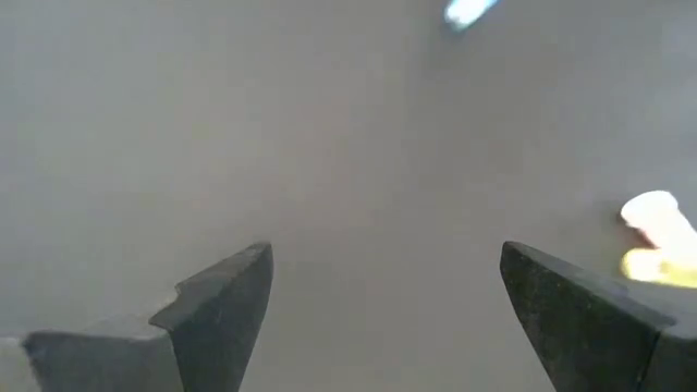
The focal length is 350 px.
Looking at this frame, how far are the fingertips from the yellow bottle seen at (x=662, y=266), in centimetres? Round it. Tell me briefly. It's 24 cm.
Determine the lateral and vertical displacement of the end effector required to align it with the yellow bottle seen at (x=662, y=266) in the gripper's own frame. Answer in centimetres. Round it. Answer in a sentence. Move the gripper 20 cm to the right and 7 cm down.
